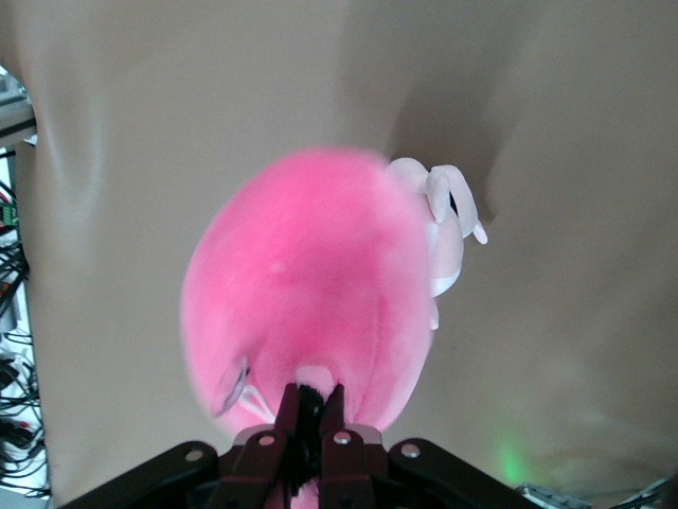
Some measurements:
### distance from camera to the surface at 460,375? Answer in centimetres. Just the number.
67.0

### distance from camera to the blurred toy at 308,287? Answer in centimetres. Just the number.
16.8

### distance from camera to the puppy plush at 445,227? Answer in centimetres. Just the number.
37.7

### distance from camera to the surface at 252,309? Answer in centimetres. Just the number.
16.7

